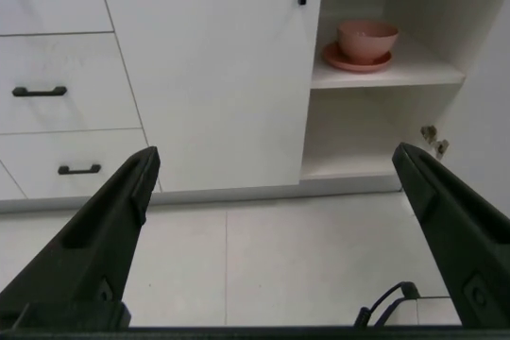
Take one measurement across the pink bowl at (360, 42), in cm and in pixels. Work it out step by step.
True size ~ 13.0 cm
Opposite edges: (338, 42), (395, 42)
Size in the image = 395 - 338 = 57 px
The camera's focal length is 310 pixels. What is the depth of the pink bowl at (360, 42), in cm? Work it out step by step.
Depth = focal length * true size / size in the image = 310 * 13.0 / 57 = 70.7 cm
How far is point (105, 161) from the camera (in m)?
0.777
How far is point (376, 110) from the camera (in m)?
1.093
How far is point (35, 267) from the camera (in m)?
0.073
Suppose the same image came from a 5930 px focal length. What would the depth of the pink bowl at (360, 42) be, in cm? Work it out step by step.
Depth = focal length * true size / size in the image = 5930 * 13.0 / 57 = 1352.5 cm
